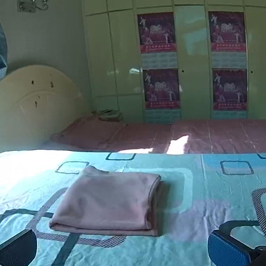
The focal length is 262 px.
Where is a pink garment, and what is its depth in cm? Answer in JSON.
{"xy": [109, 204], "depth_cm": 61.6}
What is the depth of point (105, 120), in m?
2.683
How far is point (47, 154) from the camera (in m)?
1.053
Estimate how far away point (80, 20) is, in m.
2.490
